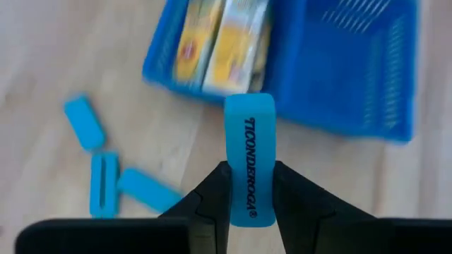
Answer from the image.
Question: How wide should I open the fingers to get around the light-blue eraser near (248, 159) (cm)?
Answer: 1.9 centimeters

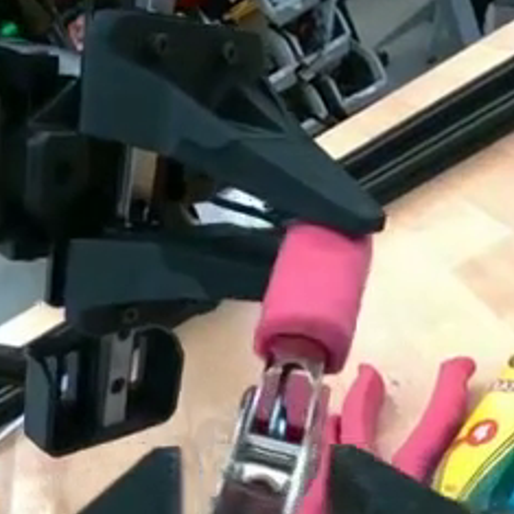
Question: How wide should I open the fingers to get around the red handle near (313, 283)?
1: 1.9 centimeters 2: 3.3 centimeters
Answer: 1

